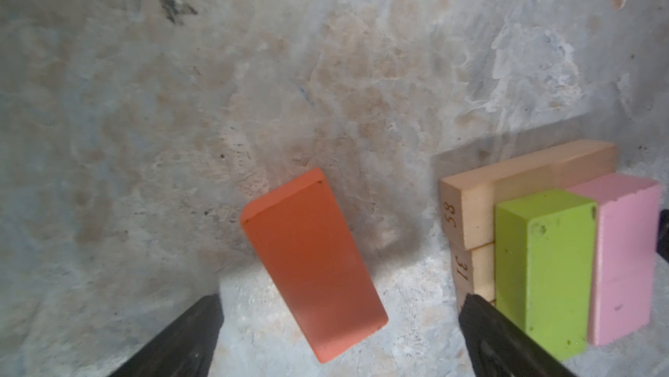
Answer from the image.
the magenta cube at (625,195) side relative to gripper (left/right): right
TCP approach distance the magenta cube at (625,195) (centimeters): 1.7
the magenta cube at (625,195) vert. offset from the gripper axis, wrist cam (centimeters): up: 3.4
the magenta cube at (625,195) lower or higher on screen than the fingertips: higher
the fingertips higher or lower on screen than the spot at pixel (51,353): higher
